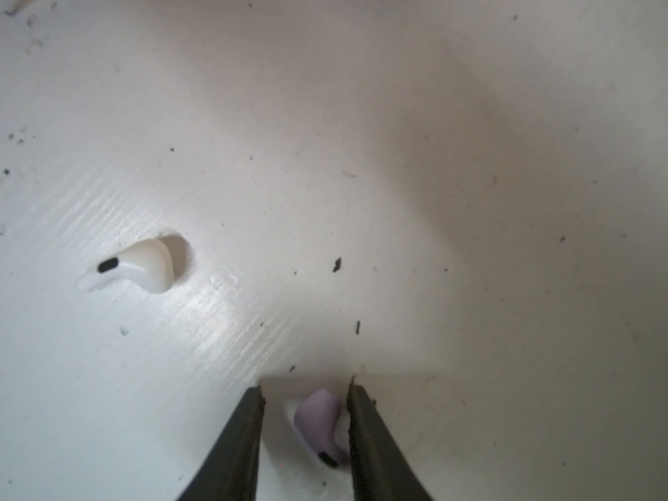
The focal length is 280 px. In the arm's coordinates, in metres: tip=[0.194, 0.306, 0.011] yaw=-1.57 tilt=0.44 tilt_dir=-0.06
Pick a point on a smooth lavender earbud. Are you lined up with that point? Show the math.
Smooth lavender earbud: at (319, 423)
Spot straight below the gripper: (301, 400)
Gap right in the image ≈ 0.006 m
Gap up in the image ≈ -0.006 m
Image right, in the arm's axes = (cos(yaw), sin(yaw)) = (cos(-1.57), sin(-1.57)) = (0.001, -1.000)
Image up, in the arm's axes = (-sin(yaw), cos(yaw)) = (1.000, 0.001)
Move = gap right × image right + gap up × image up = 0.006 × (0.001, -1.000) + (-0.006) × (1.000, 0.001) = (-0.006, -0.006) m
New position = tip + move = (0.194, 0.306) + (-0.006, -0.006) = (0.188, 0.300) m
Length of the move = √((-0.006)² + (-0.006)²) = 0.008 m
Lined up (within 0.02 m)? 0.008 < 0.02, so yes
